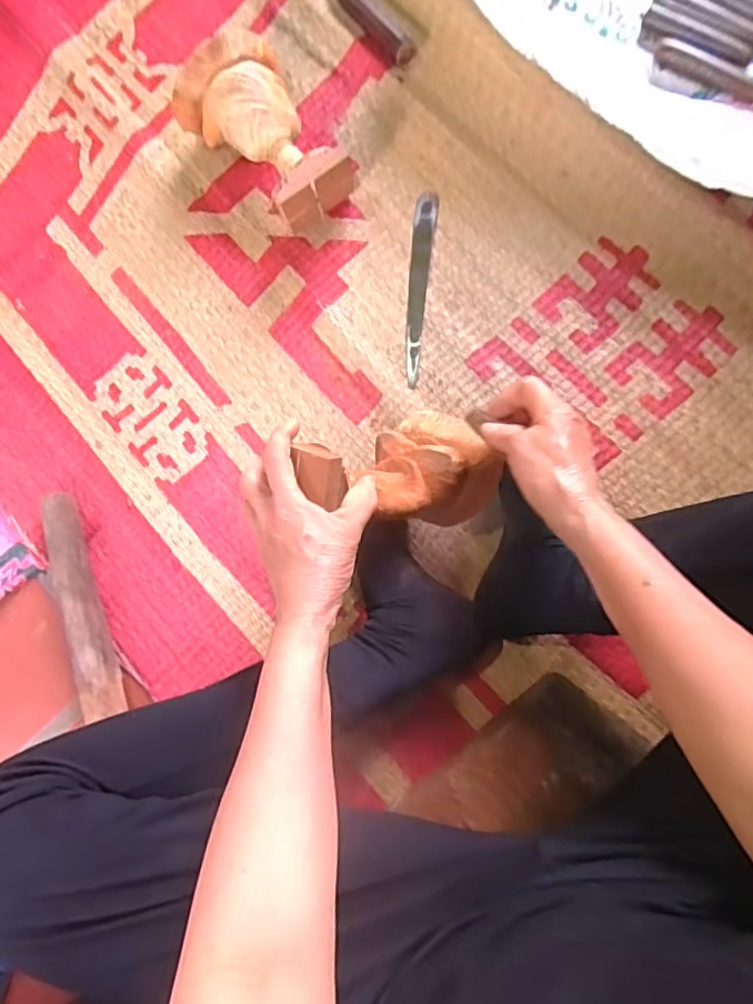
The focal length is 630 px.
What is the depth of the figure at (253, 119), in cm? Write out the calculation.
Opposite edges: (192, 53), (342, 202)
Physical span ≈ 20.8 cm
Span in the image = √((342 - 192)² + (202 - 53)²) = 211 px
Depth = focal length × physical span / span in the image = 630 × 20.8 / 211 = 62.1 cm
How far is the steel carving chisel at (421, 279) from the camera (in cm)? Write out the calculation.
Opposite edges: (431, 192), (408, 386)
Physical span ≈ 19.7 cm
Span in the image = √((431 - 408)² + (386 - 192)²) = 195 px
Depth = focal length × physical span / span in the image = 630 × 19.7 / 195 = 63.6 cm
